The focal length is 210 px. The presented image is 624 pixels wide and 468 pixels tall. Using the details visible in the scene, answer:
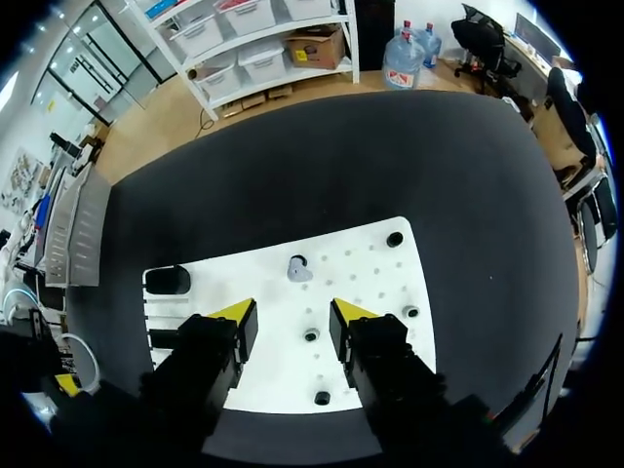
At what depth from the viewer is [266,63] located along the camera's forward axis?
1.022 metres

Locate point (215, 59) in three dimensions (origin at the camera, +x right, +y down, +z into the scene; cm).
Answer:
(-59.6, -119.0, 101.1)

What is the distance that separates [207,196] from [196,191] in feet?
0.069

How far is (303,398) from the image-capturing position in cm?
13.0

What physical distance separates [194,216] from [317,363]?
0.641ft

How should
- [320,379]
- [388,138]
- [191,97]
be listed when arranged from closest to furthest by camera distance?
[320,379]
[388,138]
[191,97]

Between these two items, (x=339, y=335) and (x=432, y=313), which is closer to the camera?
(x=339, y=335)

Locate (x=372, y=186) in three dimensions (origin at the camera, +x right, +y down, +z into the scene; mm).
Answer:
(68, -38, 182)

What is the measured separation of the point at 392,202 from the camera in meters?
0.173

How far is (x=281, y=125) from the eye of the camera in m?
0.229

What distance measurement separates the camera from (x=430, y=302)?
0.140 metres

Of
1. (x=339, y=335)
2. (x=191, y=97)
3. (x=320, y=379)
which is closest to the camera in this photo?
(x=339, y=335)

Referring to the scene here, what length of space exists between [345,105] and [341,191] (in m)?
0.124

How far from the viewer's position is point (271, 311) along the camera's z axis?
16.0cm

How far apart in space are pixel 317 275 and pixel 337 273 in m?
0.017

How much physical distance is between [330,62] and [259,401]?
158.5cm

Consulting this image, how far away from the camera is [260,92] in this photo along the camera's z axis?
1.293 metres

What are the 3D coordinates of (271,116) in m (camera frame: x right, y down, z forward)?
(-0.037, -0.144, 0.239)

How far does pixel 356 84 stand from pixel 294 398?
1.693 meters

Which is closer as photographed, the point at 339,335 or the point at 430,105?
the point at 339,335

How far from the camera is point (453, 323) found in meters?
0.128

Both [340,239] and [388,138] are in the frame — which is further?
[388,138]

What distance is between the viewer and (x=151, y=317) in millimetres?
178
